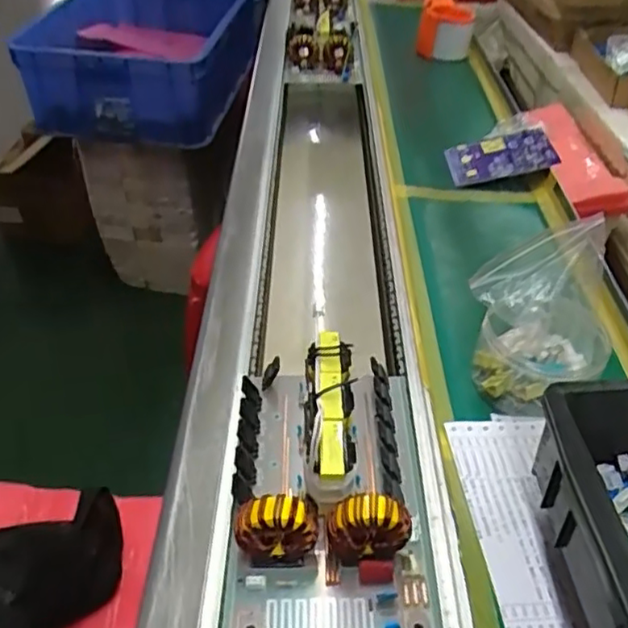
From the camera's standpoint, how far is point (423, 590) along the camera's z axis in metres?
0.400

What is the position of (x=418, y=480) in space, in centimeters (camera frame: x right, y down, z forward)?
(7.7, 12.2, 46.8)

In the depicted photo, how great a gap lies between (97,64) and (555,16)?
3.032 feet

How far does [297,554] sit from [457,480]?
0.399 feet

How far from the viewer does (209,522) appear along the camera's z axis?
0.427m

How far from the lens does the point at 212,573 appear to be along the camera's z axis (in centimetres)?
39.9

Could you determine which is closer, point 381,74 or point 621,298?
point 621,298

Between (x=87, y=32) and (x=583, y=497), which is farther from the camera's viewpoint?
(x=87, y=32)

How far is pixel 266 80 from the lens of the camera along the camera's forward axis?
1.043 metres

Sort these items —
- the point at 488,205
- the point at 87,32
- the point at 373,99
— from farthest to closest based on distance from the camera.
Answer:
the point at 87,32 > the point at 373,99 > the point at 488,205

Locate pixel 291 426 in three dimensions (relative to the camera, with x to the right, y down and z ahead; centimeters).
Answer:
(-1.7, 8.7, 49.7)

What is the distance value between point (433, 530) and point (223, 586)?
0.467ft

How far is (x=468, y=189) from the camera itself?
29.96 inches

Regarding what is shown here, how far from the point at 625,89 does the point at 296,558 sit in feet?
2.505

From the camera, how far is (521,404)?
0.506 meters

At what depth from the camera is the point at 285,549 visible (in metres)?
0.411

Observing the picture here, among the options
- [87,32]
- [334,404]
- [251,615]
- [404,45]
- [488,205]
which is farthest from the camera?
[87,32]

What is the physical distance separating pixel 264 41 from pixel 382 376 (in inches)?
34.64

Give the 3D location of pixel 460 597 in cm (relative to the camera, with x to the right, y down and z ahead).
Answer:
(9.1, 17.5, 39.0)

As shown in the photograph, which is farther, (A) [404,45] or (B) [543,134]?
(A) [404,45]

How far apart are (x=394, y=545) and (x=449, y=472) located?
7.6 centimetres

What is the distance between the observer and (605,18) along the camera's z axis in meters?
0.937

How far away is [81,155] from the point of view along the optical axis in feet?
5.571
